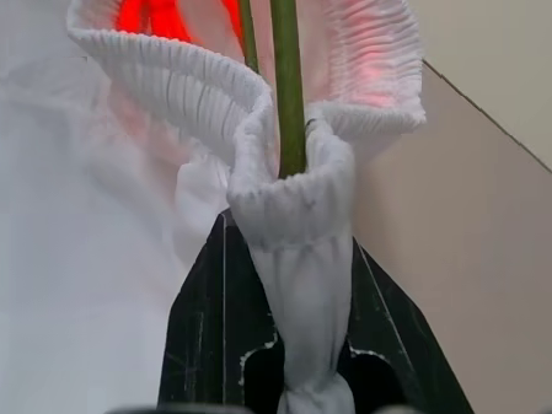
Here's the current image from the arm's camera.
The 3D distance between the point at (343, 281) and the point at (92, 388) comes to 15.1 cm.
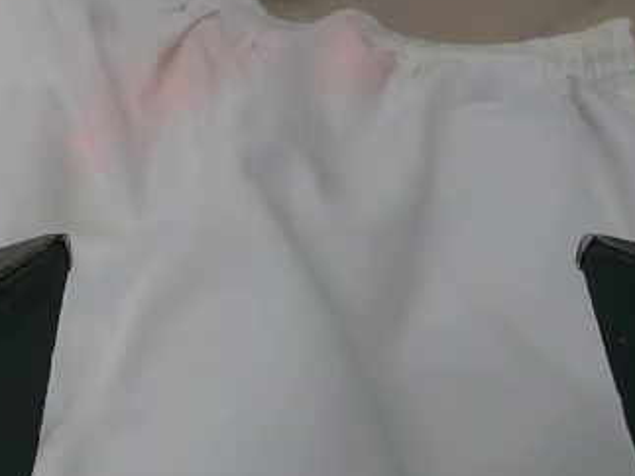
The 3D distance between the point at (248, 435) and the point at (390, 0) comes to 25.8 cm.
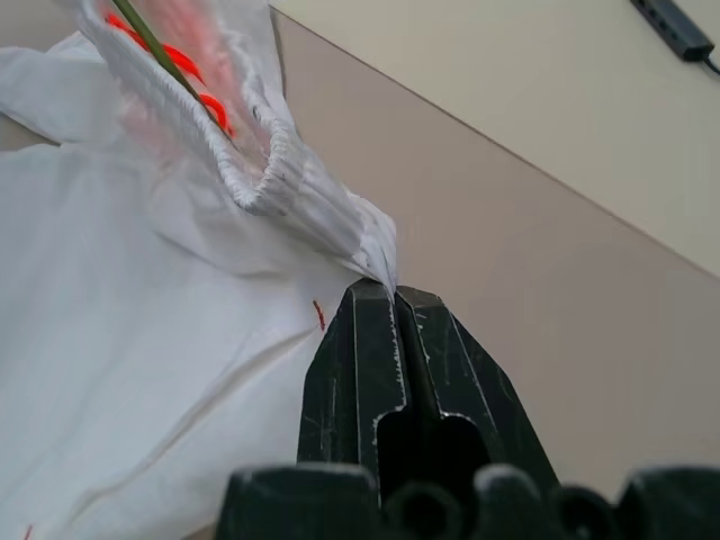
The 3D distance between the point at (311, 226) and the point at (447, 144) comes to 24.6 cm.
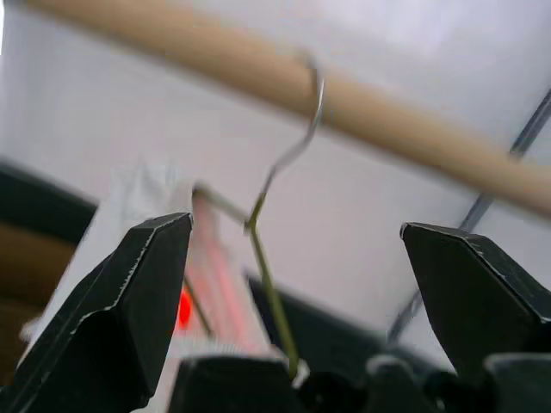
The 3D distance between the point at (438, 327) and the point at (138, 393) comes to 7.3 cm.
